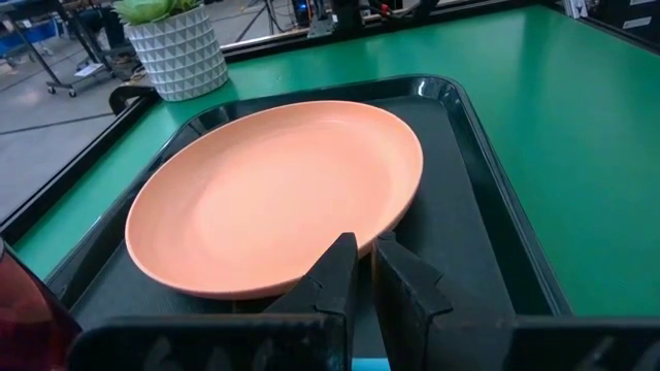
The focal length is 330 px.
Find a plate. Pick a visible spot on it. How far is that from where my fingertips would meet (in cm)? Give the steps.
Where the fingertips would meet: at (363, 246), depth ≈ 11.0 cm
Plate: at (278, 196), depth ≈ 33.3 cm
Ahead = object depth - fingertip depth = 33.3 - 11.0 = 22.3 cm
Right of the fingertips ≈ -6.4 cm
Down from the fingertips ≈ -1.1 cm
Total distance = √(ahead² + right² + down²) = √(22.3² + (-6.4)² + (-1.1)²) = 23.2 cm
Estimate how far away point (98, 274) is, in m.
0.294
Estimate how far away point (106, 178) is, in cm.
45.0
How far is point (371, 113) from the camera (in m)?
0.358
